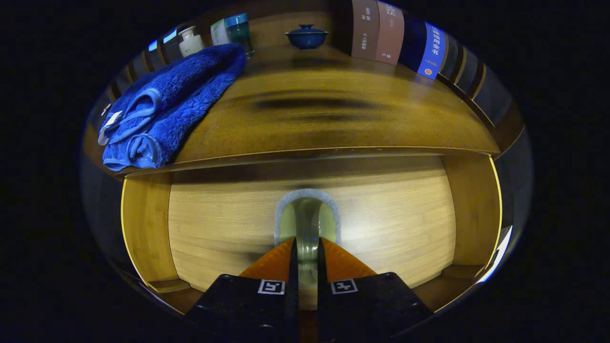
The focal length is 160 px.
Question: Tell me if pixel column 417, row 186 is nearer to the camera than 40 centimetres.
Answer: Yes

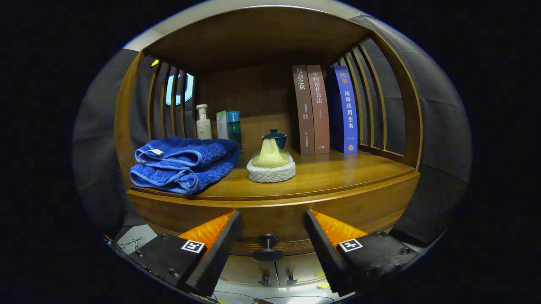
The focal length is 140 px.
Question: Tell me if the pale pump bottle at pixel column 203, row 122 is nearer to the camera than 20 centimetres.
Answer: No

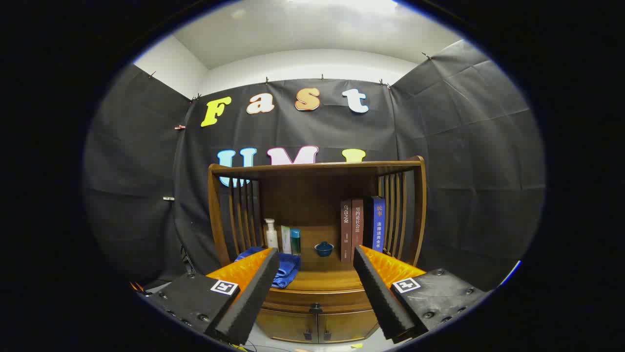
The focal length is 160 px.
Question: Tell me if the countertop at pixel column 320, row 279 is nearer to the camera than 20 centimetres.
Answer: No

